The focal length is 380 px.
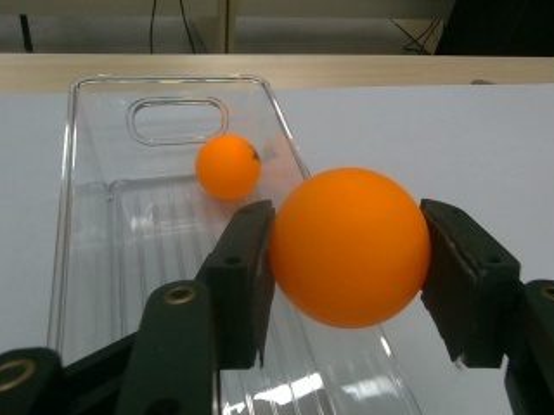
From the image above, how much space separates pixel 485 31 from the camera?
1244mm

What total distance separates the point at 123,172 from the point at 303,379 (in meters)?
0.17

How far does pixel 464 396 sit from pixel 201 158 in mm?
196

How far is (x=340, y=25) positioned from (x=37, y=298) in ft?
7.07

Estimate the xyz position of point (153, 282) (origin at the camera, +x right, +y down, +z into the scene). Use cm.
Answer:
(-6.6, 4.1, 20.9)

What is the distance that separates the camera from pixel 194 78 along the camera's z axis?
21.3cm

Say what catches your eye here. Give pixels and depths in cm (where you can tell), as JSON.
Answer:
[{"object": "clear plastic bin", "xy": [80, 173]}, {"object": "orange ball", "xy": [350, 248], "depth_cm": 7.2}]

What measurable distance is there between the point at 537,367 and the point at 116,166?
0.798 feet

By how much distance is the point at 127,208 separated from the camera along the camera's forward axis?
23.9 cm

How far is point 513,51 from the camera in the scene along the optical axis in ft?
3.96

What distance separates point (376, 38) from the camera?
1998 millimetres

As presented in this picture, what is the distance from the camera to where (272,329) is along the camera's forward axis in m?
0.20

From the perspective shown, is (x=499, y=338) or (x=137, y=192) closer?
(x=499, y=338)

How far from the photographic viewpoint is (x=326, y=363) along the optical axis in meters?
0.19

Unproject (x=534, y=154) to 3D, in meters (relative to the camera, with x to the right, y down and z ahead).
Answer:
(0.247, -0.051, 0.338)

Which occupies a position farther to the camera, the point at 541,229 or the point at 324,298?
the point at 541,229

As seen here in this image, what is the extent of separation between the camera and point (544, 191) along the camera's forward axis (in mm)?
304

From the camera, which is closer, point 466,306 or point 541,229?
point 466,306
